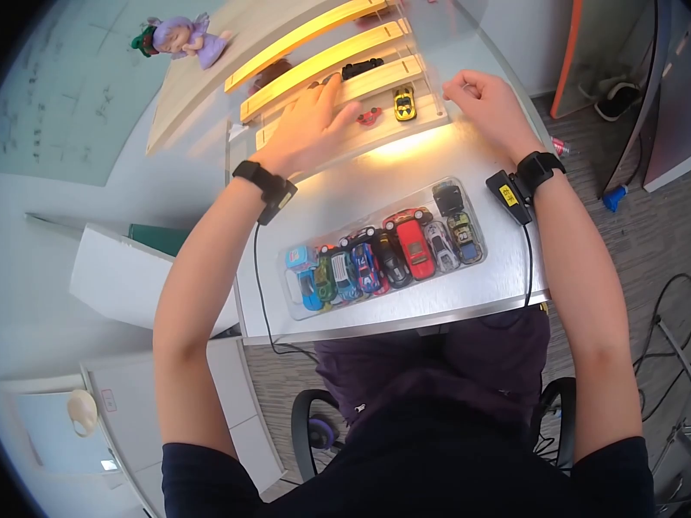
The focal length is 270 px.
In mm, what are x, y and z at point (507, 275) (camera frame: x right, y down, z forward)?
(201, 20, 287)

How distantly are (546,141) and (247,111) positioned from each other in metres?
0.47

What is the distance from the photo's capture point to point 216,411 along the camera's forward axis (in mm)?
242

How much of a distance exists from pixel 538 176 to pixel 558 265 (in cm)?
10.0

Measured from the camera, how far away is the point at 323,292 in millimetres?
354

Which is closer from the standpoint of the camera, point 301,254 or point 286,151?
point 286,151

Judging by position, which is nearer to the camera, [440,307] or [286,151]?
[286,151]

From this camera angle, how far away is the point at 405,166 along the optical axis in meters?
0.36

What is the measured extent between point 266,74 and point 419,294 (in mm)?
515

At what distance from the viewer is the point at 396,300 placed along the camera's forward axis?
35.3 centimetres

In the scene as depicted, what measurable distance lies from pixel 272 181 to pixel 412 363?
1.293ft

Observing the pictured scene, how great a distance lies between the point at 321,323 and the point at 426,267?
0.644 feet

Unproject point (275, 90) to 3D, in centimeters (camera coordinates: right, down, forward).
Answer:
(-11.9, -27.1, 35.7)

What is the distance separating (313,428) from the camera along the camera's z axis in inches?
45.02

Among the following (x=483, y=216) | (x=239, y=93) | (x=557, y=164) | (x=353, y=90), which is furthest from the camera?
(x=239, y=93)

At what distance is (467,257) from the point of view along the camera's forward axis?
0.960 feet

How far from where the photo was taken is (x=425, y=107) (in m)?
0.33

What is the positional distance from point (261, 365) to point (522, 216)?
152.3 cm

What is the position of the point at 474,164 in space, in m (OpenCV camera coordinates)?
(0.169, -0.128, 0.309)

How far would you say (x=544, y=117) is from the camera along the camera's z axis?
0.81 meters

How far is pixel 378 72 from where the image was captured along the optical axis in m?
0.32

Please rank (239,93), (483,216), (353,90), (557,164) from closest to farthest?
1. (557,164)
2. (483,216)
3. (353,90)
4. (239,93)

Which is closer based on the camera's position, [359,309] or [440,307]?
[440,307]
